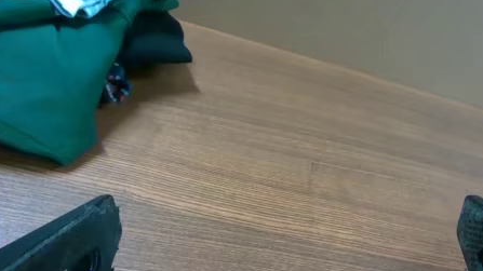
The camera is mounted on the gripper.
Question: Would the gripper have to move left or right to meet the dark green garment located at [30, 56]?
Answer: left

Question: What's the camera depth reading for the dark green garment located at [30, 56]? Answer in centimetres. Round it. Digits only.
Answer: 28

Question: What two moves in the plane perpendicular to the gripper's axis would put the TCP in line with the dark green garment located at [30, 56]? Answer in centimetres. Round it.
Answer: 21 left / 3 down

